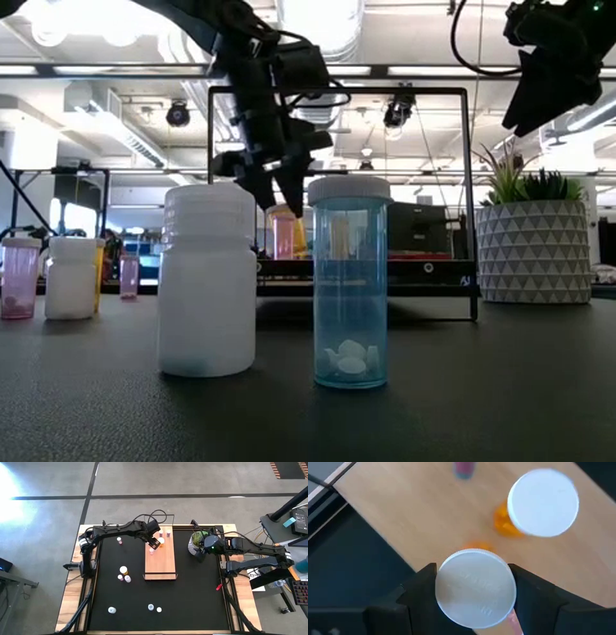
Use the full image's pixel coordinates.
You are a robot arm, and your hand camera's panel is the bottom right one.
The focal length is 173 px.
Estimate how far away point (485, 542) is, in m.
0.180
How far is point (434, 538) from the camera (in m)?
0.181
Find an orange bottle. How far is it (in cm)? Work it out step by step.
Pixel: (539, 507)
Endpoints: (536, 469), (536, 536)
Size in the image = 536 - 469 = 67 px
Physical size ≈ 4.4 cm
Depth = focal length * physical size / size in the image = 173 * 4.4 / 67 = 11.4 cm
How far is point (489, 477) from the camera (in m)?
0.181
